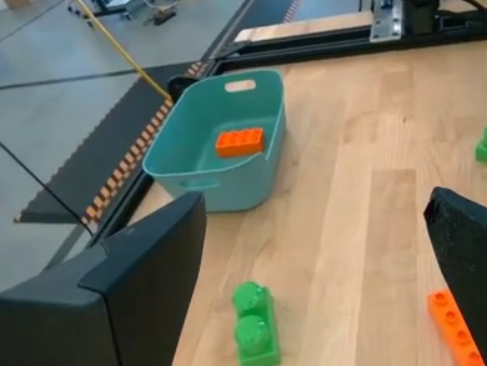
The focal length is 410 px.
Operator: Is the gap between the fingertips and the green block seen at (260, 310) smaller than 50 centimeters?
[A] No
[B] Yes
Robot: B
Operator: Guess how far the orange block seen at (239, 143) is from the lens.
[A] 55.1 centimeters
[B] 27.3 centimeters
[C] 223.9 centimeters
[D] 111.1 centimeters
Robot: A
Operator: Please say if the orange block seen at (239, 143) is on the left or right of the tool.
[A] right
[B] left
Robot: B
